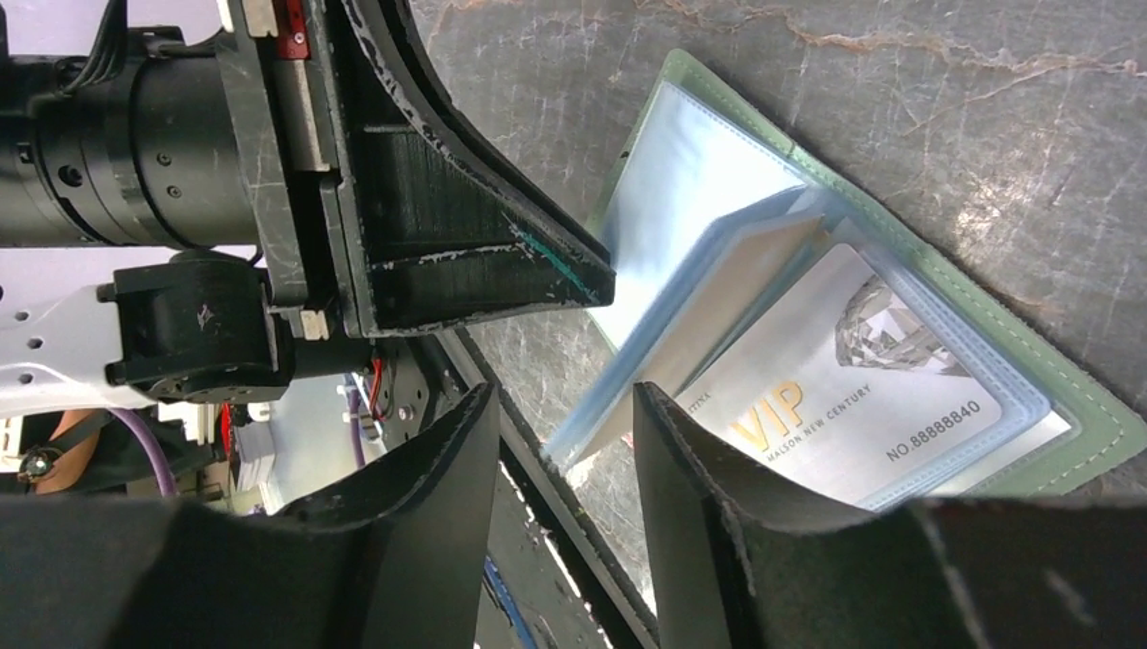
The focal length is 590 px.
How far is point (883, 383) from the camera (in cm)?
14.6
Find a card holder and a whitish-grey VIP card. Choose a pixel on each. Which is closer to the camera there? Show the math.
Card holder: pixel (1081, 429), depth ≈ 11.8 cm
Whitish-grey VIP card: pixel (837, 392), depth ≈ 15.5 cm
Compare the depths: 11.8 < 15.5
Answer: card holder
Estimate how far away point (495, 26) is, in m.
0.285
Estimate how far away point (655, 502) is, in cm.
11.2
